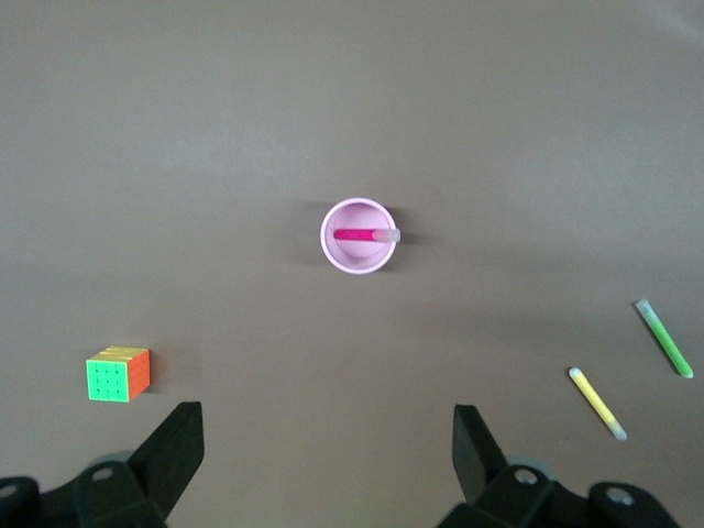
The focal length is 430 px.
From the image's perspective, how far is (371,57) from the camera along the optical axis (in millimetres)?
566

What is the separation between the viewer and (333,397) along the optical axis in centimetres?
64.6

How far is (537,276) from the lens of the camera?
0.601 m

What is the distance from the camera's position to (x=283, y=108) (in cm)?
58.3

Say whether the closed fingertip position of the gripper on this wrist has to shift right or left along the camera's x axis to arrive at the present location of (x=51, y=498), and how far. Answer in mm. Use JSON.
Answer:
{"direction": "left", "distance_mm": 63}

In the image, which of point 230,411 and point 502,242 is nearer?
point 502,242

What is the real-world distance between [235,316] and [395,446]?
31.4cm

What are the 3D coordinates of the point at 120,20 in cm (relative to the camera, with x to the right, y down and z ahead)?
(-31.9, -33.8, 57.5)

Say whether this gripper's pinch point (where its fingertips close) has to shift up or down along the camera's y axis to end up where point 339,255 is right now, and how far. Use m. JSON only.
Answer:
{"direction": "up", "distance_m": 0.079}

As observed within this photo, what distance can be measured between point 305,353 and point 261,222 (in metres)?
0.204

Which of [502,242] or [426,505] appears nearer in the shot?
[502,242]

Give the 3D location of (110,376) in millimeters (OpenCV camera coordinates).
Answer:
(-345, 153, 597)

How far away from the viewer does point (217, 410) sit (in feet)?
2.169

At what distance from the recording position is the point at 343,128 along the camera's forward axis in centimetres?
58.3

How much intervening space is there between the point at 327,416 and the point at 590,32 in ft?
2.109

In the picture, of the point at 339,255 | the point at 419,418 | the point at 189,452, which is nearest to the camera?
the point at 189,452

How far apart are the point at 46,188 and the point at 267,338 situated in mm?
390

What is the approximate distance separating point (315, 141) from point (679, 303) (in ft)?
1.835

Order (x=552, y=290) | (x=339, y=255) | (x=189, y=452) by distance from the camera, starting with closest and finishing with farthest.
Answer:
(x=189, y=452), (x=339, y=255), (x=552, y=290)

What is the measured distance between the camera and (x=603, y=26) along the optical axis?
544 millimetres

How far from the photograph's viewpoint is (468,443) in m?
0.130

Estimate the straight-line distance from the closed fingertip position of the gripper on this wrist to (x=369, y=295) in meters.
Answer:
0.456

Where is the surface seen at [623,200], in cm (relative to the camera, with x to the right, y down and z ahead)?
(36.6, -9.3, 57.8)

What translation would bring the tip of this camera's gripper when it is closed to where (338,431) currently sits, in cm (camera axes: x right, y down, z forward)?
(-1.6, 18.9, 49.1)

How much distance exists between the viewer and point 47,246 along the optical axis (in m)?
0.633

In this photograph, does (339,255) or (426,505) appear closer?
(339,255)

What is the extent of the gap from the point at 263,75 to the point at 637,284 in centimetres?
59.5
